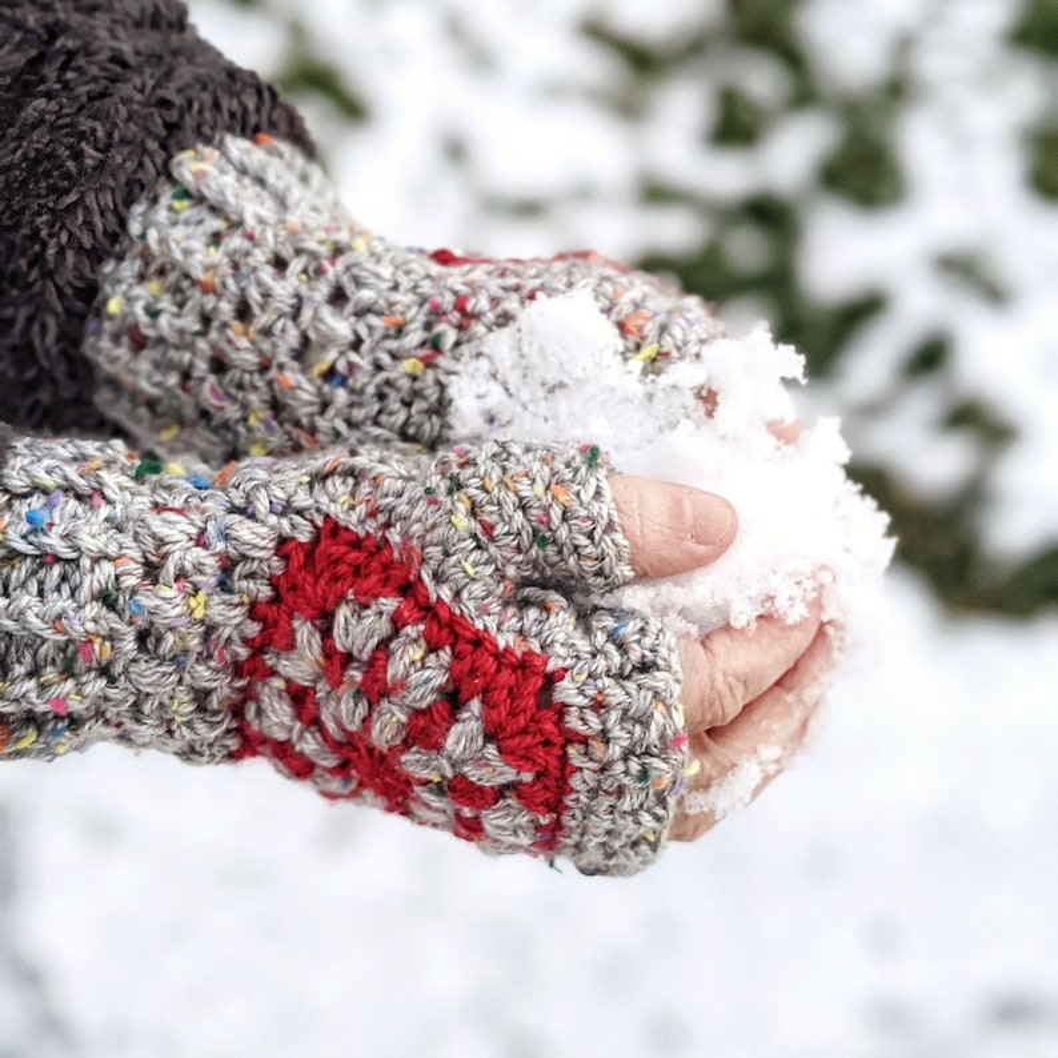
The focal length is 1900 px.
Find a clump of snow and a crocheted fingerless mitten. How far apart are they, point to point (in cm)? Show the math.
Clump of snow: pixel (696, 452), depth: about 49.5 cm
Crocheted fingerless mitten: pixel (316, 312), depth: about 50.6 cm
Difference in the image plane: about 10.7 cm
Depth difference = 50.6 - 49.5 = 1.1 cm
Total distance = sqrt(difference in the image plane^2 + depth difference^2) = sqrt(10.7^2 + 1.1^2) = 10.8 cm
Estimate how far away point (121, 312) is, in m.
0.518
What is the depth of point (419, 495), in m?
0.466
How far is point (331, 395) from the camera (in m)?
0.508
